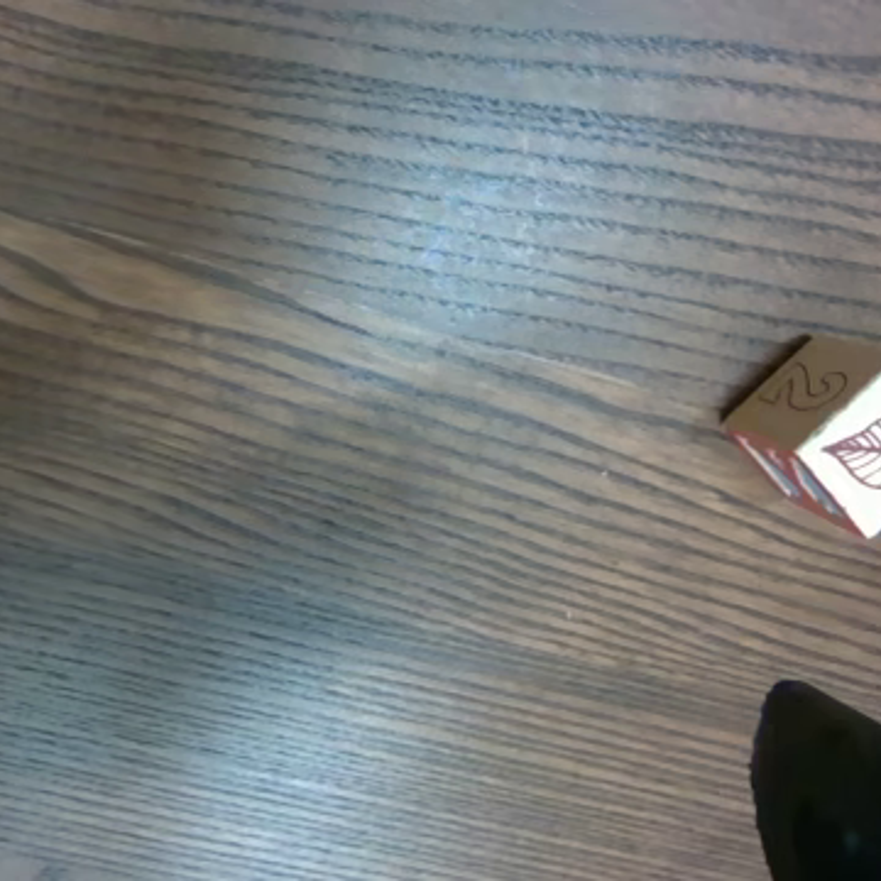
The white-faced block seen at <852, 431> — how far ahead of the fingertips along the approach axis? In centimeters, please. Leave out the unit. 8
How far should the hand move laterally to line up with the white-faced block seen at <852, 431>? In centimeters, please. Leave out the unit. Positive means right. 11
